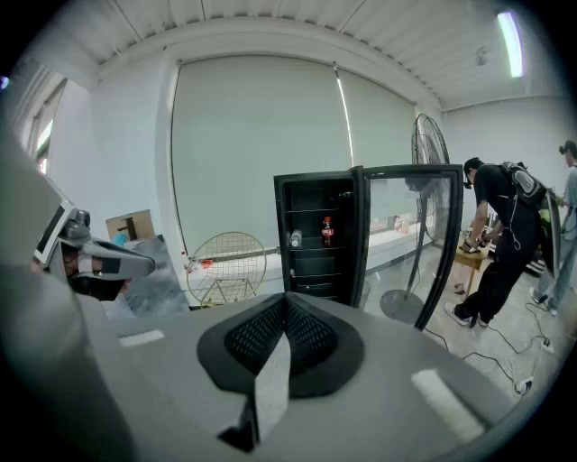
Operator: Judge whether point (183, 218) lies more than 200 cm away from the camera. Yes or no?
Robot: No.
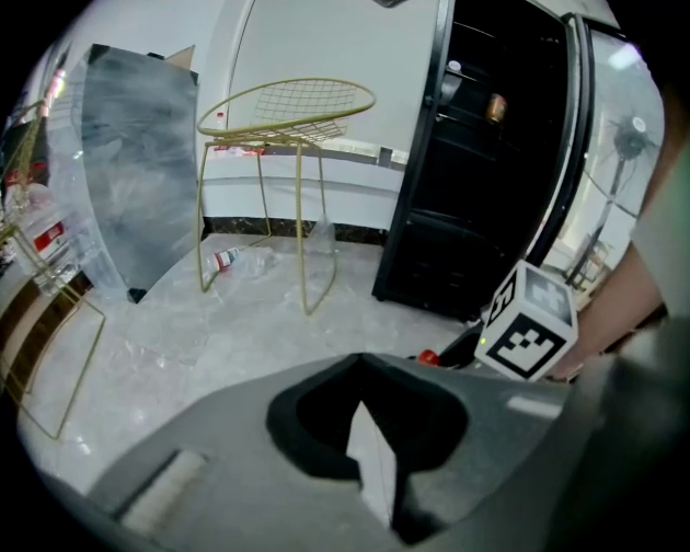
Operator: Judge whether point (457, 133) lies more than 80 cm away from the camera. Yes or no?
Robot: No.
